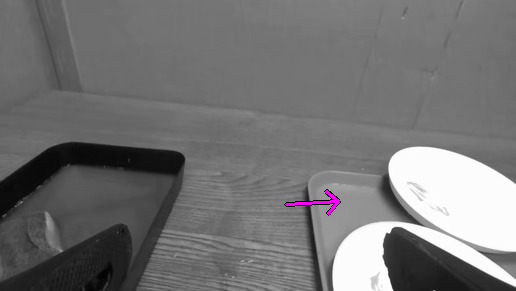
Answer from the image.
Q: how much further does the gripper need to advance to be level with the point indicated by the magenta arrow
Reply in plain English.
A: 22.4 centimeters or so.
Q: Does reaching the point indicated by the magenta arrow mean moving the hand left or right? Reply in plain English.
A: Pretty sure it's right.
